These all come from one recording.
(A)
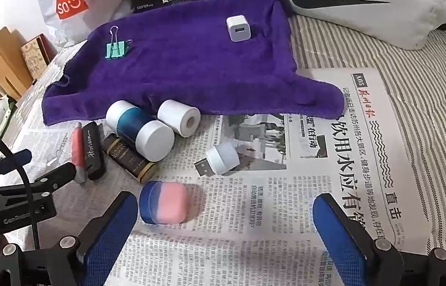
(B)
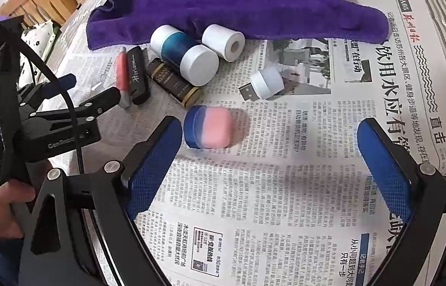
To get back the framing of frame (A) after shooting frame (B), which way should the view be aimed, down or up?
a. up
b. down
a
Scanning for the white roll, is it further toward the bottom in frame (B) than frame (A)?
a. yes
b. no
b
